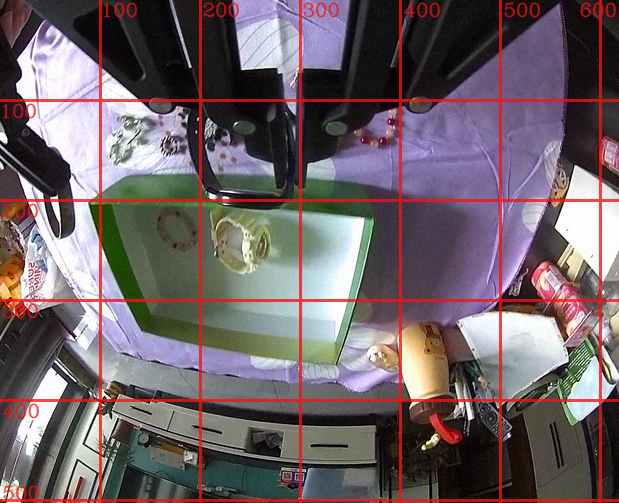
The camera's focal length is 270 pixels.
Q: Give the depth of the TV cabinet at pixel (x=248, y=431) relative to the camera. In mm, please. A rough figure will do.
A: That's 1505 mm.
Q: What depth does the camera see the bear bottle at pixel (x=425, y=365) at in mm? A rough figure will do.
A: Its depth is about 318 mm.
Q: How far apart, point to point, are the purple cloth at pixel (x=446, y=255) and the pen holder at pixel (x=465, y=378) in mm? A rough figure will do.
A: My estimate is 213 mm.
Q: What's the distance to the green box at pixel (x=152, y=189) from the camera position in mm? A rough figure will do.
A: 223 mm, roughly.
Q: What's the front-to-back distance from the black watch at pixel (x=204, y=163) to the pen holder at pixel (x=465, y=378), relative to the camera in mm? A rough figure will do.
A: It's 212 mm deeper.
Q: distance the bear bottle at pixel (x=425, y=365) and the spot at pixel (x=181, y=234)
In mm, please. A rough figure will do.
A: About 359 mm, straight-line.
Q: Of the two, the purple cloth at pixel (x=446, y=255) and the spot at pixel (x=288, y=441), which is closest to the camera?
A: The purple cloth at pixel (x=446, y=255) is closer.
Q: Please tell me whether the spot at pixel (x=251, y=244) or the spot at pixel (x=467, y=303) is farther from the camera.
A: The spot at pixel (x=467, y=303) sits farther back.
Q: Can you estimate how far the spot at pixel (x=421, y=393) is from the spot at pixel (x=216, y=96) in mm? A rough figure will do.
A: approx 367 mm
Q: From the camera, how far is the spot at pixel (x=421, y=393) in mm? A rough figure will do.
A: About 294 mm.
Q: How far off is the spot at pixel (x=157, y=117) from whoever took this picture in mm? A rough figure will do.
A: The depth is 225 mm.
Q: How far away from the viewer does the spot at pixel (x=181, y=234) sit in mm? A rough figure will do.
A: It's roughly 303 mm from the lens.
